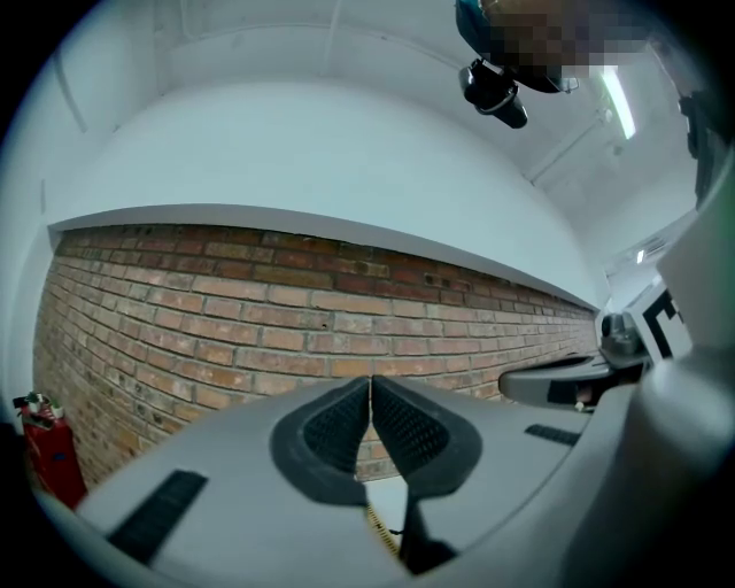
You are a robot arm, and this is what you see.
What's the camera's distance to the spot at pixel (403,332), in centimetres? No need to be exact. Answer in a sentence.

In camera coordinates, the spot at pixel (403,332) has a depth of 49 cm.

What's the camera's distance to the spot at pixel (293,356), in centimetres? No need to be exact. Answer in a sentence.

In camera coordinates, the spot at pixel (293,356) has a depth of 39 cm.

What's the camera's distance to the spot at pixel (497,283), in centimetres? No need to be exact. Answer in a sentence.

In camera coordinates, the spot at pixel (497,283) has a depth of 69 cm.

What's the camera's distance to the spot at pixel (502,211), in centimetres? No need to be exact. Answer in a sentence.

In camera coordinates, the spot at pixel (502,211) has a depth of 62 cm.

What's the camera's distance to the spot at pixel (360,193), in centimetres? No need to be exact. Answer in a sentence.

In camera coordinates, the spot at pixel (360,193) has a depth of 42 cm.

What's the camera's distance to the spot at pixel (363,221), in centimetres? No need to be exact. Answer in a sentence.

In camera coordinates, the spot at pixel (363,221) has a depth of 40 cm.

